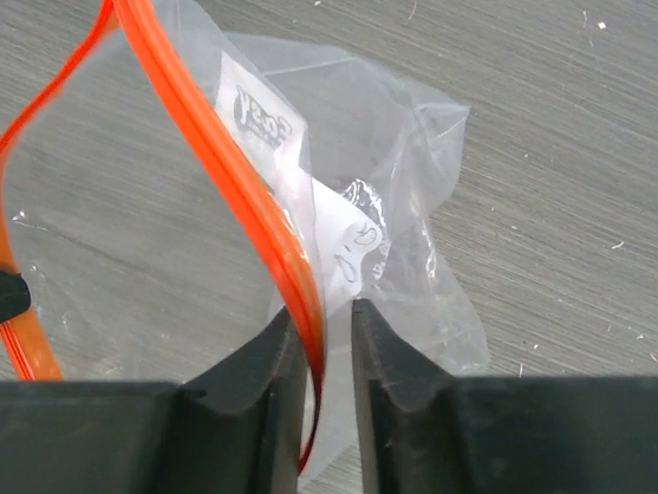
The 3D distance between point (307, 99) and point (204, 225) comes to 0.128 m.
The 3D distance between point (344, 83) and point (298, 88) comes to 0.038 m.
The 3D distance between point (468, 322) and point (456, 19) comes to 0.262 m.
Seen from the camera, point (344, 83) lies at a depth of 0.374 m.
